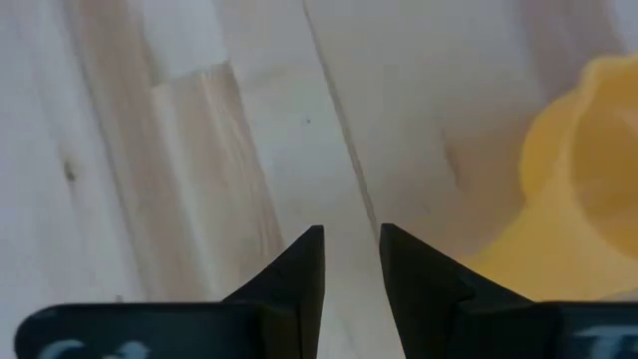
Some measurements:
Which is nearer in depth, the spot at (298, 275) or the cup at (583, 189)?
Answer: Pretty sure it's the spot at (298, 275).
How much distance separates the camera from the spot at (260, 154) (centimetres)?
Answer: Roughly 15.8 cm.
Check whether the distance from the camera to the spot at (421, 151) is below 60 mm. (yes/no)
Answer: no
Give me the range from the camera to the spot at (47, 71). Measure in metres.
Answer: About 0.170 m from the camera.
